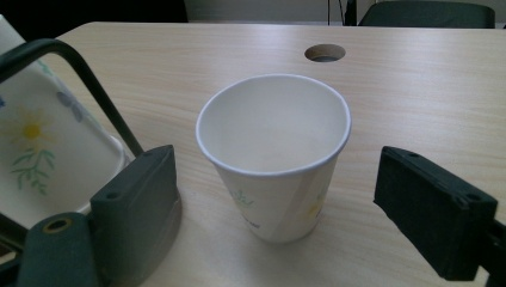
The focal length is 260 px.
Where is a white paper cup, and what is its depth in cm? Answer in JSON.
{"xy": [275, 121], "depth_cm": 15.7}
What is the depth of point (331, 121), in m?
0.13
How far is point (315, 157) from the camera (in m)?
0.16
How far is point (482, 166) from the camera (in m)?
0.18
